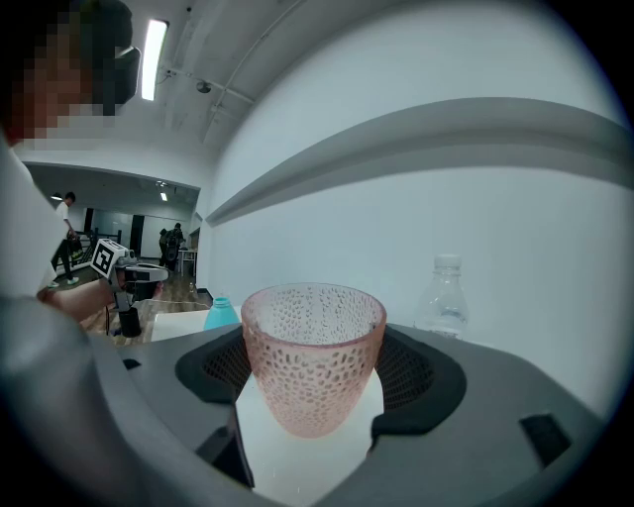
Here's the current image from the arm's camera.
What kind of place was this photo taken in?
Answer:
It was taken indoors, in a room with plain white walls and bright ceiling lights.
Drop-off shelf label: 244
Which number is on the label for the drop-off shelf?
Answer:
The drop-off shelf label is 244.
Range to the teal container at <223, 313>? Use cm. Leave out the unit.
Answer:
19.6
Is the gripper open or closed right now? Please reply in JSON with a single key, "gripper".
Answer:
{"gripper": "open"}
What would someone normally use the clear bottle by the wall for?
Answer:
It is normally used for holding water or another drink.
How far from the camera would you say the pink dimpled cup at <313, 355> is? Use cm. Leave out the unit.
Answer:
5.1
